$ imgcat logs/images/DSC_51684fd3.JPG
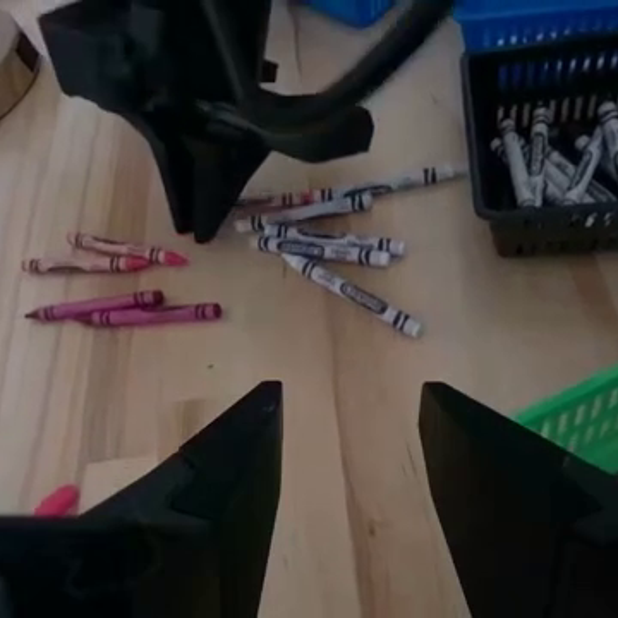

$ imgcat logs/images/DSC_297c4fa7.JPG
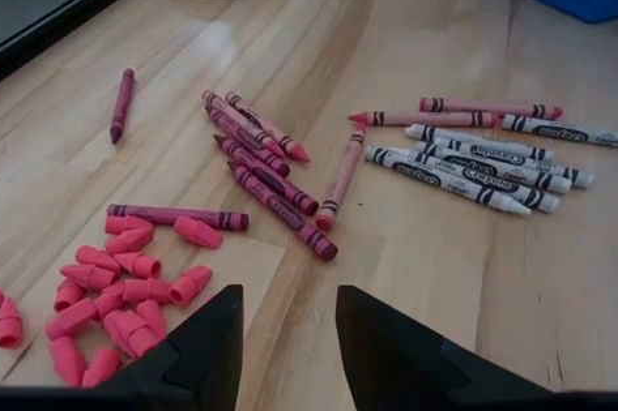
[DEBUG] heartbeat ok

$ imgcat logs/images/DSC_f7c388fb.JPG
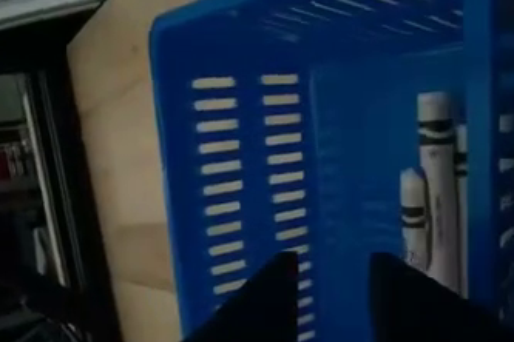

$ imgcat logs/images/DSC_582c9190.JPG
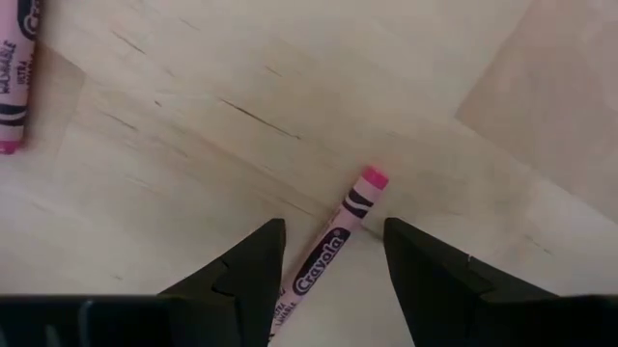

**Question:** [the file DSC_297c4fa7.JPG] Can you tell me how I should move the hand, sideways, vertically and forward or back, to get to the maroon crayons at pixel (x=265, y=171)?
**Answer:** The fingertips need to go 0.4 cm left, 0.5 cm up and 14.7 cm forward.

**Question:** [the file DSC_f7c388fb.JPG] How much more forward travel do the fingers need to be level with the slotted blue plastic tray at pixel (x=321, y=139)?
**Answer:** Estimated 8.3 cm.

